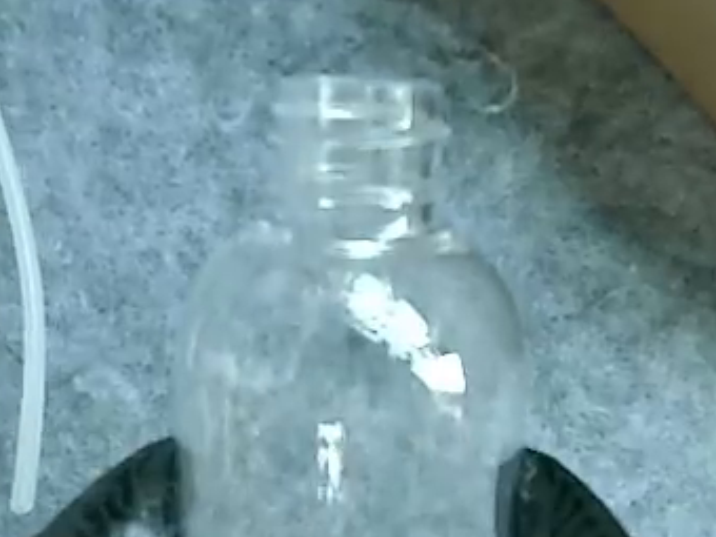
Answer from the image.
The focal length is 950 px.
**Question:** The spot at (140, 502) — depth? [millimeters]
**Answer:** 110 millimeters

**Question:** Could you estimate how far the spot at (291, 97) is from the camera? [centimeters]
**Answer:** 16.5 centimeters

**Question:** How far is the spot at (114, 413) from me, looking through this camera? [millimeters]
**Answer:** 160 millimeters

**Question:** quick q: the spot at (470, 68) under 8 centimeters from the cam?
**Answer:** nope

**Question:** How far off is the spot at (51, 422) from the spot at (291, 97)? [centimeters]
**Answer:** 6.9 centimeters

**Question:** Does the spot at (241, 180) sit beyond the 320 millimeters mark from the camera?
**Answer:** nope

